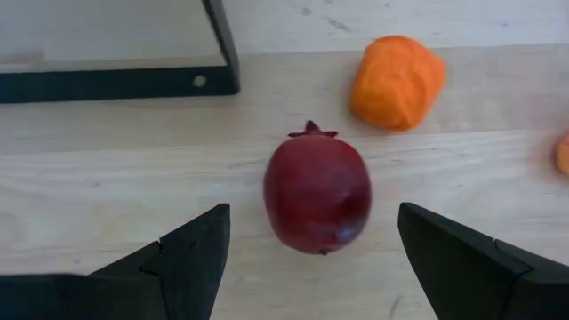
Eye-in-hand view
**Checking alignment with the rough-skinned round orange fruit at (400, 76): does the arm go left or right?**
Right for the rough-skinned round orange fruit at (400, 76).

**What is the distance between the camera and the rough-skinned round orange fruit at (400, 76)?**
Estimated at 12.3 cm.

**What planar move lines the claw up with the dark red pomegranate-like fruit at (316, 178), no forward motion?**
It needs 0.1 cm to the right and 1.5 cm up.

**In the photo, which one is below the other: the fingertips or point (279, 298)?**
In the photo, point (279, 298) is below the fingertips.

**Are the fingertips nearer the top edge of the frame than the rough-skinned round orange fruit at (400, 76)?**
No.

